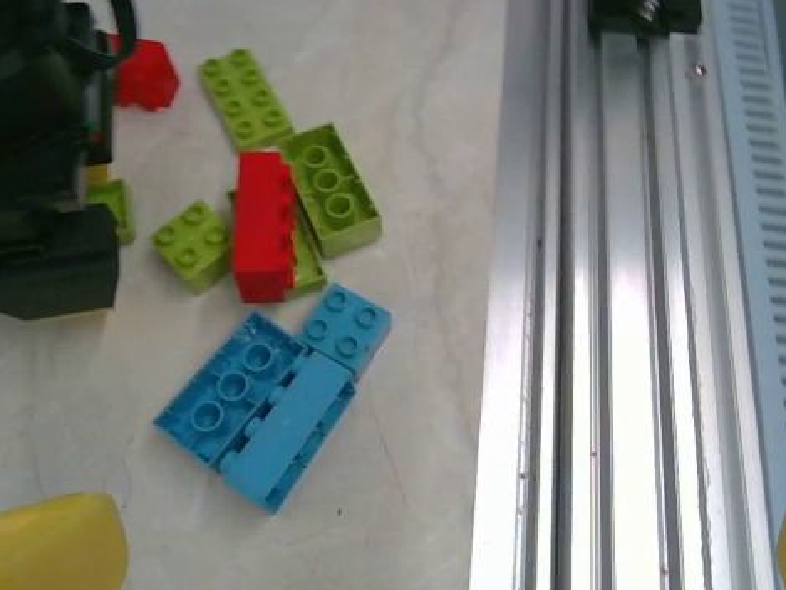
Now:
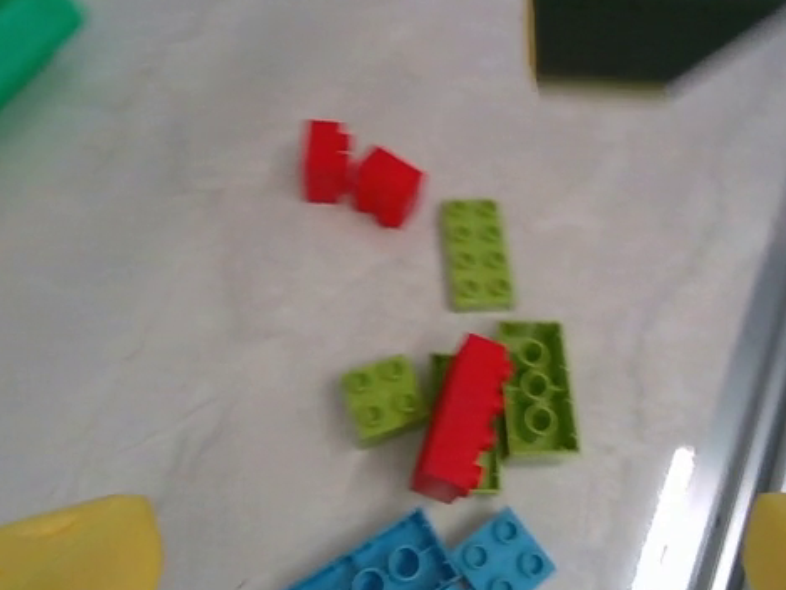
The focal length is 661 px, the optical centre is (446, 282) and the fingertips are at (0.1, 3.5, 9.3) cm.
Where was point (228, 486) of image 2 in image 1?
[89, 370]
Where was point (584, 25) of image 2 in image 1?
out of view
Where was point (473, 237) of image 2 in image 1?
[234, 85]
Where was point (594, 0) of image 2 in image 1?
out of view
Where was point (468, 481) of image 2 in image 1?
[280, 266]
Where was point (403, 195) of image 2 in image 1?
[159, 75]
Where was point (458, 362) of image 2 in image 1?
[240, 180]
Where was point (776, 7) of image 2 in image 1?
out of view
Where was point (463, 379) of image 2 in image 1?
[246, 188]
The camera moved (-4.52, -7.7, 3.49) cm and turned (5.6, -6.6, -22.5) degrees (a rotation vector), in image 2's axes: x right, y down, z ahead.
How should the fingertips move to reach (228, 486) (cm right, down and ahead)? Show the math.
In image 1: (89, 370)
Lens distortion: small
Corrected for the turn = (89, 370) rotated by (-5.6, 6.6, 22.5) degrees = (160, 305)
Shift in y = 305 - 486 = -181 px
Pixels from centre = 305 - 282 = 23 px
Depth = (focal length * move down - pixels from centre * move ahead) / shift = (661 * (-7.7) - 23 * 3.49) / (-181) = (-5089.7 - 80.27) / (-181) = -5169.97 / (-181) = 28.6 cm
Right of the camera = (x - centre x) * depth / focal length = (228 - 446) * 28.6 / 661 = -9.4 cm
Down from the camera = (y - centre y) * depth / focal length = (486 - 282) * 28.6 / 661 = 8.8 cm
Offset = (right, down, depth) - fingertips = (-9.4, 8.8, 28.6) - (0.1, 3.5, 9.3) = (-9.5, 5.3, 19.3) cm
Is that point where the fingertips would close? no
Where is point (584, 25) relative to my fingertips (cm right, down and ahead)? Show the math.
In image 1: out of view, so can't triangulate
Depth by eye ~ 13.6 cm
Right of the camera = (x - centre x) * depth / focal length = (584 - 446) * 13.6 / 661 = 2.8 cm
Down from the camera = (y - centre y) * depth / focal length = (25 - 282) * 13.6 / 661 = -5.3 cm
Offset = (right, down, depth) - fingertips = (2.8, -5.3, 13.6) - (0.1, 3.5, 9.3) = (2.7, -8.8, 4.3) cm
Is that point where the fingertips would close? no
